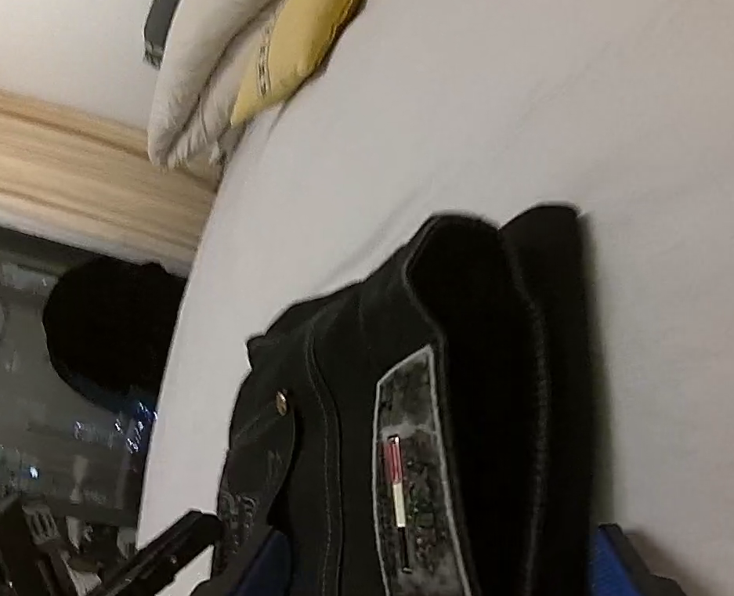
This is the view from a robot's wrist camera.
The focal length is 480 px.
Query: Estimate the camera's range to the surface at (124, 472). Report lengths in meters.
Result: 2.401
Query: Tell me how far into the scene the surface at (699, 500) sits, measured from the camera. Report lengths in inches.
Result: 4.8
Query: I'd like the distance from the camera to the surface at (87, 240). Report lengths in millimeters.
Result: 2301
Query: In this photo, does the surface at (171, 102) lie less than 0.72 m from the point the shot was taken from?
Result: No
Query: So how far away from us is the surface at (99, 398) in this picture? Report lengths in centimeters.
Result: 211.0
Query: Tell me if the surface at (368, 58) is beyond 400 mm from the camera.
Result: Yes
